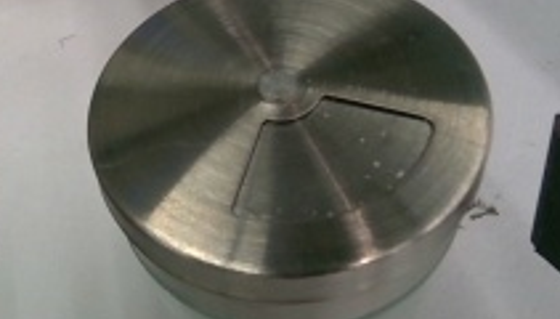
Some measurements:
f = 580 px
[INFO] point <473, 307> depth: 6.4 inches
[INFO] point <455, 54> observed depth: 2.9 inches
[INFO] range point <367, 251> to point <455, 54>: 1.2 inches
[INFO] point <545, 296> camera depth: 6.4 inches
[INFO] camera-to-point <234, 307> distance: 2.5 inches
[INFO] measured depth of point <367, 251>: 2.3 inches
[INFO] point <372, 49> depth from viewpoint: 3.0 inches
